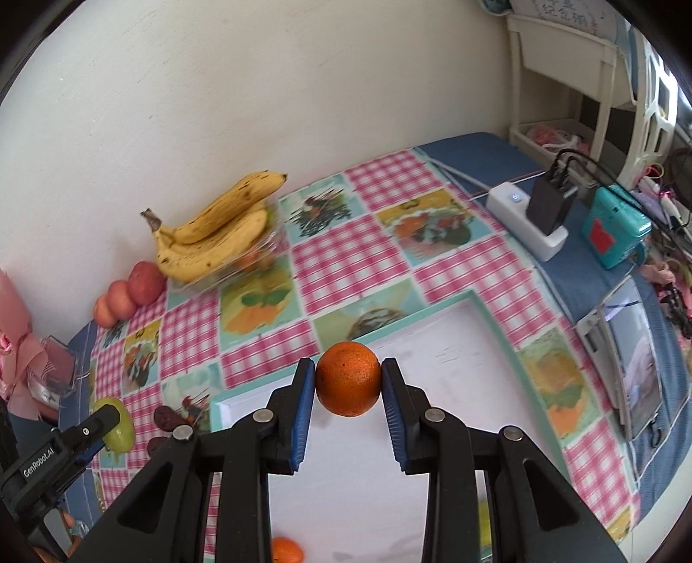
I wonder if the point at 343,276 is further away from the camera than the point at 495,111.
=> nope
Could you estimate how far the point at 283,362 is from the camera? Use centimeters. Round it.
=> about 27 centimeters
Checking: how far is the point at 394,500 from my camera right now? Use centimeters. Round it.
=> about 18 centimeters
Is distance camera to the point at 453,406 smaller than 29 centimeters?
=> yep
how far away is the point at 555,397 from the camera in this shot
Use centimeters. Round it.
=> about 18 centimeters
How far is the point at 342,330 from where the picture was taken? Use centimeters. Round it.
=> about 27 centimeters
